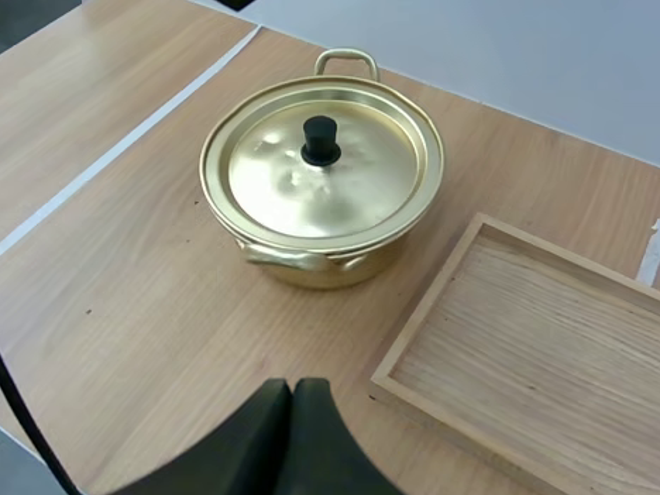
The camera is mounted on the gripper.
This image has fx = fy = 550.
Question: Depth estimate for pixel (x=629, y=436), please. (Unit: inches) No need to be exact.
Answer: 13 in

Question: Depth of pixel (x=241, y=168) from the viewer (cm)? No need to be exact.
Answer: 39 cm

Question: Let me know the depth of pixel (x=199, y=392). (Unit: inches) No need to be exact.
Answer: 14 in

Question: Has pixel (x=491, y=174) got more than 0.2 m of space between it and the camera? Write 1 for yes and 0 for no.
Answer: 1

